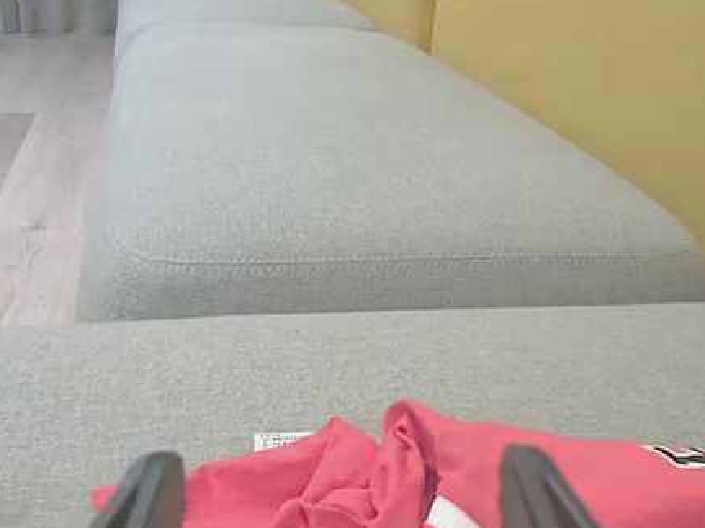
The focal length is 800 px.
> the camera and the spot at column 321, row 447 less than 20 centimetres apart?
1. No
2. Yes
1
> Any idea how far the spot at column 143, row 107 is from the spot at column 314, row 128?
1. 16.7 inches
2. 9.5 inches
2
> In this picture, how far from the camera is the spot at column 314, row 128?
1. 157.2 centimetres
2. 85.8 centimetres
2
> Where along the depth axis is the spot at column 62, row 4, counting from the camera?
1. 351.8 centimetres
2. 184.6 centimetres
1
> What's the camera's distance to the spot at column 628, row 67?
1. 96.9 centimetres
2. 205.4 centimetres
1
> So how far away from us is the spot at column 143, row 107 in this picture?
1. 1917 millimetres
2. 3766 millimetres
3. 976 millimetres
3
